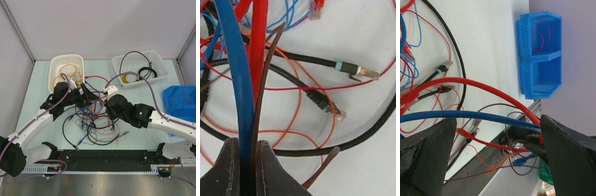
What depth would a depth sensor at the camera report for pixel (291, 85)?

~34.8 centimetres

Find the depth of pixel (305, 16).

~35.0 centimetres

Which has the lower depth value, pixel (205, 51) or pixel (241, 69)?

Pixel (241, 69)

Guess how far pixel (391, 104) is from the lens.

~34.6 centimetres

